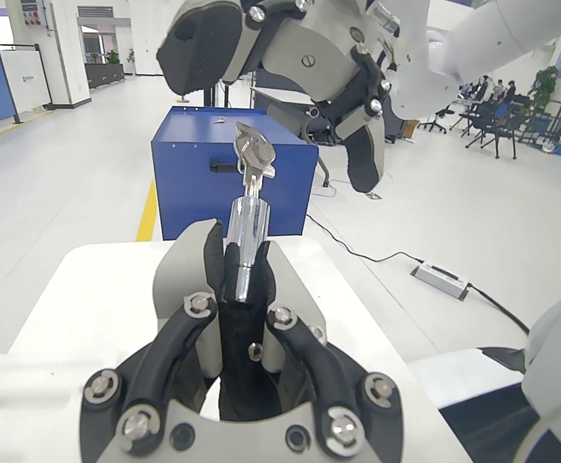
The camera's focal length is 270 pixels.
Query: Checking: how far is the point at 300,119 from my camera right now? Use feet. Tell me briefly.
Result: Estimated at 7.7 feet.
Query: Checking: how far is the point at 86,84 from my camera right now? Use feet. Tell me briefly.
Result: Estimated at 16.9 feet.
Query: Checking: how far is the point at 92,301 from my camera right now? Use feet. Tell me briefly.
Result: Estimated at 1.4 feet.
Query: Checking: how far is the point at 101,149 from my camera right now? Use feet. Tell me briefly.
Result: Estimated at 9.6 feet.
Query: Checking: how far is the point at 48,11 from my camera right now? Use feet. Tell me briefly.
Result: Estimated at 12.7 feet.
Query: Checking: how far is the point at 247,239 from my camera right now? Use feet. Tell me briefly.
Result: Estimated at 0.4 feet.
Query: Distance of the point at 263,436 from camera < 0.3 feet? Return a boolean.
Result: True
